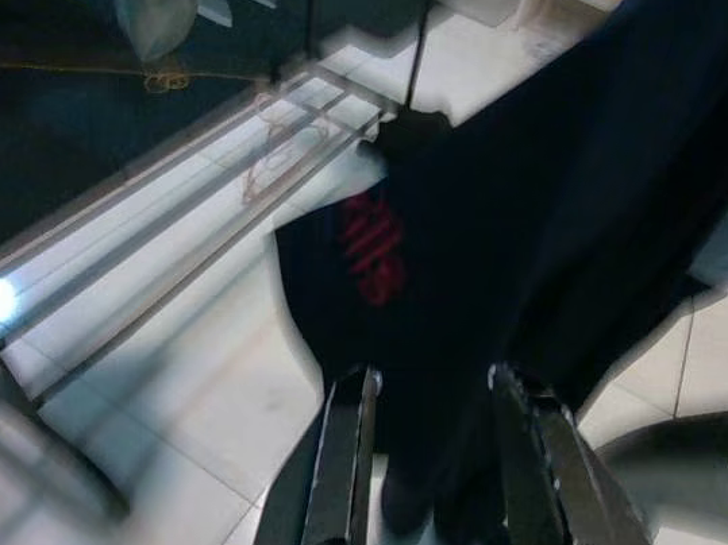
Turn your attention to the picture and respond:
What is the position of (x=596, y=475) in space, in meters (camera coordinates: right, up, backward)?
(0.033, -0.029, -0.075)

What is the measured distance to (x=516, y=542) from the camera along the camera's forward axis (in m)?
0.083

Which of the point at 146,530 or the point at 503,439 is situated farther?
the point at 146,530

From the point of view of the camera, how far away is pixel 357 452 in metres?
0.082

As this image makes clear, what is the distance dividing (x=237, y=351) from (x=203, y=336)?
0.210 ft

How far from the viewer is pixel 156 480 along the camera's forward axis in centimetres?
80.9

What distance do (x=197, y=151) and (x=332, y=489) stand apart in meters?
1.267

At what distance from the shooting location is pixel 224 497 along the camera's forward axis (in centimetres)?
81.2

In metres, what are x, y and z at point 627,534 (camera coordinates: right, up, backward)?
(0.033, -0.033, -0.067)

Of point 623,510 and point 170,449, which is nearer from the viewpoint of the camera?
point 623,510

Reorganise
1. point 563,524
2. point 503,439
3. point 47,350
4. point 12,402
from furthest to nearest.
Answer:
point 47,350, point 12,402, point 503,439, point 563,524

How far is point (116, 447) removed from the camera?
827 millimetres

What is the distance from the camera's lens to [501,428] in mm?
99

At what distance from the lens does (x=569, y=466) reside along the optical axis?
0.077 meters

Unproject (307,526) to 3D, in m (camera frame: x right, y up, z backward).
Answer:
(-0.007, -0.032, -0.070)

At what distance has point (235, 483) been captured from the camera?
0.824 m

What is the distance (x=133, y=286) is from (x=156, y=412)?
249 mm

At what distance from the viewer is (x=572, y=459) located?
7.8 cm

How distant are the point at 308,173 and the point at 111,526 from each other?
727 millimetres

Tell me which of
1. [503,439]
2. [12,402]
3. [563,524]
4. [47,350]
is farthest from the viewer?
[47,350]

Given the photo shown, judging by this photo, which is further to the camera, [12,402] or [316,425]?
[12,402]

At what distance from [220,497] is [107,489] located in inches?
6.30
